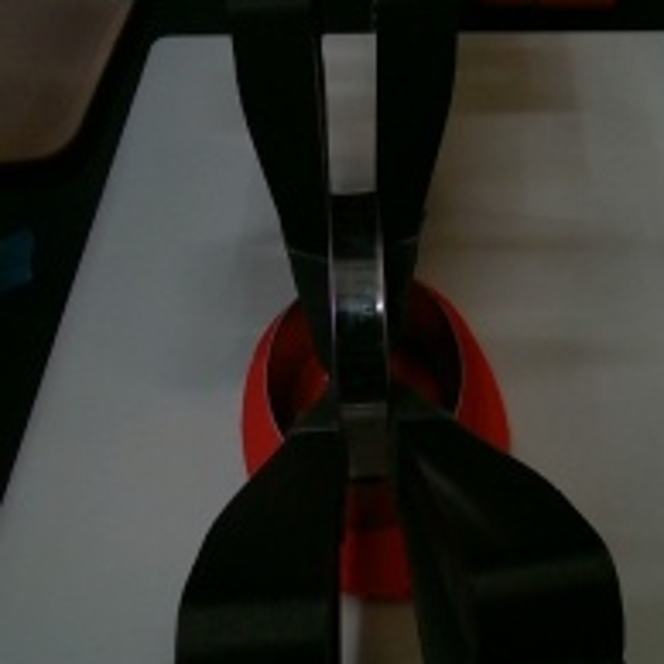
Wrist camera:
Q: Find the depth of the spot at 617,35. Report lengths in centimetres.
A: 23.4 cm
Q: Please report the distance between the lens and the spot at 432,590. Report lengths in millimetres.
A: 111 mm
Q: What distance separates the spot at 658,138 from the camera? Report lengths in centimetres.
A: 20.5 cm
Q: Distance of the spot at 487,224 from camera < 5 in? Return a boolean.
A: False
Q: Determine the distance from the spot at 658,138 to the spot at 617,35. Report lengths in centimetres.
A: 5.1 cm
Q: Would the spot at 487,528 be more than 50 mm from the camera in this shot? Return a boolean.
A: True
